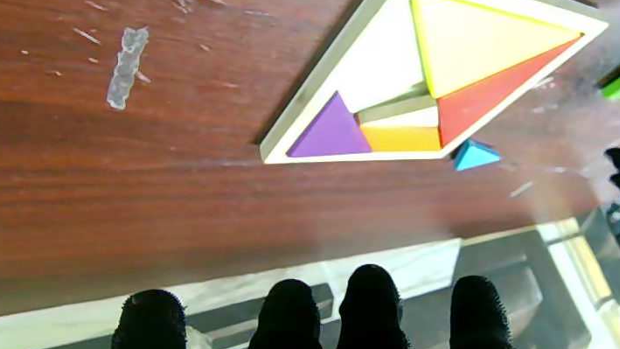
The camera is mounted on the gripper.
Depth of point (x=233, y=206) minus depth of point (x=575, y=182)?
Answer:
Approx. -11.5 in.
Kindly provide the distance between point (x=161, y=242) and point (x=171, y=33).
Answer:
Approx. 10.0 in.
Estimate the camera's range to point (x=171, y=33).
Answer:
Approx. 8.0 in.
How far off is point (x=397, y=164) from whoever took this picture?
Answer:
Approx. 16.0 in.
